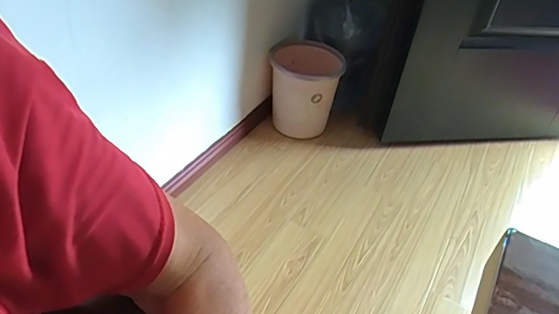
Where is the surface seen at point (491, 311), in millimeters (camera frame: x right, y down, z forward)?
(173, 126, 397)

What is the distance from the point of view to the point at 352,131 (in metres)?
1.807

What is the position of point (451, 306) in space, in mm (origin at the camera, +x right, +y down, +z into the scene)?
(435, 378, 1232)

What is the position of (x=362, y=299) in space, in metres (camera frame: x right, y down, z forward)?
(0.207, 0.357, 1.223)

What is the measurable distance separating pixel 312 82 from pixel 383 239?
55.3 cm

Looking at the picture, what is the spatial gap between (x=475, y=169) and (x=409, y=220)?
1.238 ft

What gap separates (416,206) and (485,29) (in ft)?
1.822

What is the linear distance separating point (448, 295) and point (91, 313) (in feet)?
3.580

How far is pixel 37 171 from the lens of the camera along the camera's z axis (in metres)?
0.229

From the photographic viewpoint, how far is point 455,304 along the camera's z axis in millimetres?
1237

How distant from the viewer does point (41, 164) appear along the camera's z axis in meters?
0.231

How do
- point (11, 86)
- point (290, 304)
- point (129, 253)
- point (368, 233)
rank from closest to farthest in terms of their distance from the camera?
point (11, 86) → point (129, 253) → point (290, 304) → point (368, 233)

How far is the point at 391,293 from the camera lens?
1242mm

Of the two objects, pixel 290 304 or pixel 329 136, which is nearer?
pixel 290 304

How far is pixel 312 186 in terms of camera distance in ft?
4.976

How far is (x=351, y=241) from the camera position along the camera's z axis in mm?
1391

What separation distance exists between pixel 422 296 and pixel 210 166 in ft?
2.782

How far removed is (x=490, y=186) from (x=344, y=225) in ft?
1.797

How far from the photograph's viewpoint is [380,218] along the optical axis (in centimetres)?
145.1

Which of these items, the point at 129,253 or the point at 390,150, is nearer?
the point at 129,253

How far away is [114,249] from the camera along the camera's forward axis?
0.275 m

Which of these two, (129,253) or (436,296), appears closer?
(129,253)

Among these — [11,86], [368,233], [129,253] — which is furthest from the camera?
[368,233]
